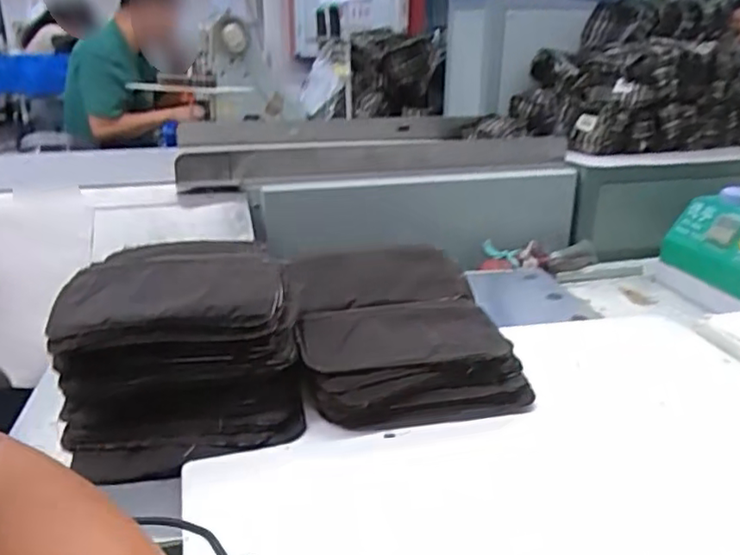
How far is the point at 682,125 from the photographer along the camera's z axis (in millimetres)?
1442

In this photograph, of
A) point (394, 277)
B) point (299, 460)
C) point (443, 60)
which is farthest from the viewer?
point (443, 60)

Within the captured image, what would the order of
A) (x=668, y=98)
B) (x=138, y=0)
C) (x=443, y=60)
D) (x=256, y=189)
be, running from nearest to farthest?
(x=256, y=189)
(x=668, y=98)
(x=443, y=60)
(x=138, y=0)

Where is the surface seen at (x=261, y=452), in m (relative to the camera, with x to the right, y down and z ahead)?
(-0.089, 0.144, 0.514)

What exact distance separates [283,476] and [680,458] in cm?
35.2

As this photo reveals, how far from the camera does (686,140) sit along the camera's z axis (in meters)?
1.456

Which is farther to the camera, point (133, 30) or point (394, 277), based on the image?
point (133, 30)

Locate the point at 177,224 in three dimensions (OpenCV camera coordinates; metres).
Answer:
(-0.337, -0.093, 1.089)

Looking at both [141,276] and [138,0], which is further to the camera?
[138,0]

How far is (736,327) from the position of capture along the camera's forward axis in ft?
2.415

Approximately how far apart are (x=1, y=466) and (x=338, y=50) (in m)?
1.924

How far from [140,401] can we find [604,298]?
923 mm

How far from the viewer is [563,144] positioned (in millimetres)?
1345

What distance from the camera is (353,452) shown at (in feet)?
1.703

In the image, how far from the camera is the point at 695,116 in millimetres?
1454

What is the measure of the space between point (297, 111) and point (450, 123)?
527mm

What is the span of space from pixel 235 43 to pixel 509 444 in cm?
169.5

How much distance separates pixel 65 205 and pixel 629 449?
971 mm

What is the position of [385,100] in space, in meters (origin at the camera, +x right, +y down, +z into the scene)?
(0.048, -0.563, 1.975)

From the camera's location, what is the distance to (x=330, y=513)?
0.508 metres

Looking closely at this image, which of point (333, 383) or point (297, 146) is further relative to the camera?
point (297, 146)

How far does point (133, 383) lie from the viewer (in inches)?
20.56

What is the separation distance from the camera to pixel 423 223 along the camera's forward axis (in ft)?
4.191
